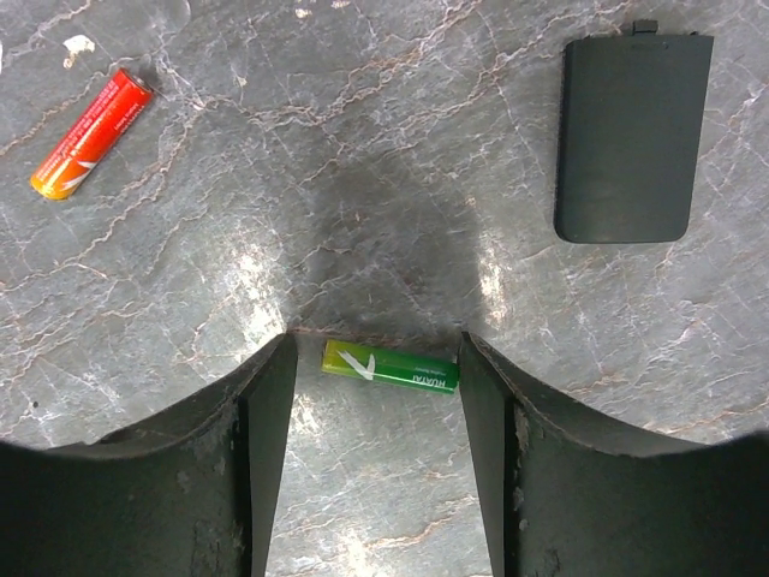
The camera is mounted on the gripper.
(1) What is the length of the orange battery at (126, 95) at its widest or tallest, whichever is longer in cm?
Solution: 4.3 cm end to end.
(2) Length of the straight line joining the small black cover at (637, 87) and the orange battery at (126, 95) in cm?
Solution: Around 14.0 cm, point to point.
